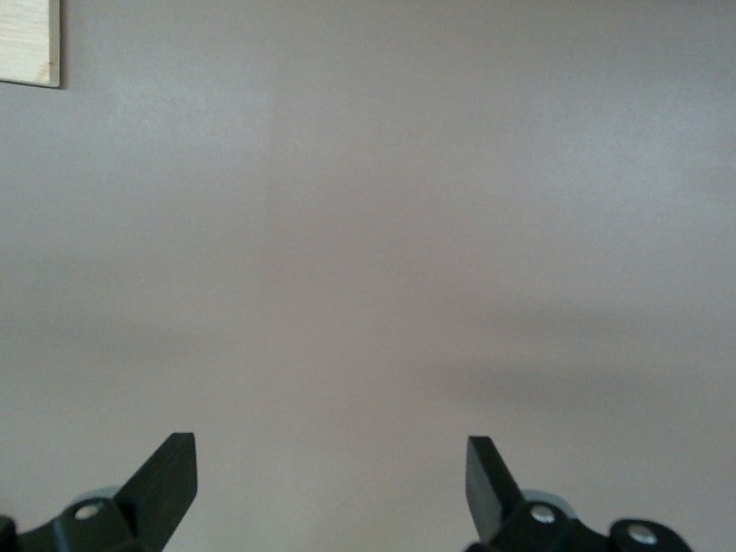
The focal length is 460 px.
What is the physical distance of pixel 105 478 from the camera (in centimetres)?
58.9

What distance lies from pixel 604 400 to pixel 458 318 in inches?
8.27

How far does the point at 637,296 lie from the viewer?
0.534 meters

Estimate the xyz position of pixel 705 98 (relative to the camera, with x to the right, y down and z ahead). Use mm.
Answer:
(363, -191, 492)

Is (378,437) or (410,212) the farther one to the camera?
(378,437)

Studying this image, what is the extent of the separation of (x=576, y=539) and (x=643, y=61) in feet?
1.774

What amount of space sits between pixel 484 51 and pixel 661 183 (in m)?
0.246

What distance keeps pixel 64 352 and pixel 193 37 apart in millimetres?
401

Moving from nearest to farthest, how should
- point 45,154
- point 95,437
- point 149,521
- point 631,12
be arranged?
1. point 149,521
2. point 631,12
3. point 45,154
4. point 95,437

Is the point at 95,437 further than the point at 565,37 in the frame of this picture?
Yes

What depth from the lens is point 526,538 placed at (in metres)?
0.096

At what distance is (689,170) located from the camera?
50.7 cm

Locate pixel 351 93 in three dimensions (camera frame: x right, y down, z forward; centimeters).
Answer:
(-1.8, -19.7, 49.7)

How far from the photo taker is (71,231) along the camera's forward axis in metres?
0.529

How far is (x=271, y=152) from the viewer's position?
0.510 metres

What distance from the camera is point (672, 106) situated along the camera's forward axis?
0.494m

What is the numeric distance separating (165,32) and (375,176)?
0.270m

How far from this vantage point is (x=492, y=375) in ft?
1.819

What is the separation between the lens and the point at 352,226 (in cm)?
52.4

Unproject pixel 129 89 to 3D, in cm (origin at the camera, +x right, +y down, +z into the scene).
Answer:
(-26.1, -20.4, 49.9)

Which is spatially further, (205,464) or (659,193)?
(205,464)

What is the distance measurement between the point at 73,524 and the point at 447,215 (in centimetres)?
46.2

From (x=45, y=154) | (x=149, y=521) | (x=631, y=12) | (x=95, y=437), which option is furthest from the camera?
(x=95, y=437)
